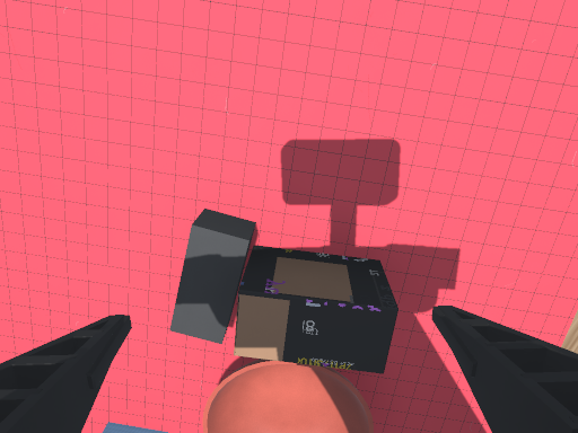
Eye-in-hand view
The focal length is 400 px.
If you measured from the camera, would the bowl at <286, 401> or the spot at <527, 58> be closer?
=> The spot at <527, 58>
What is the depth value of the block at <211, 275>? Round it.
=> Around 23 cm
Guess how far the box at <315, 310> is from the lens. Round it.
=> Around 20 cm
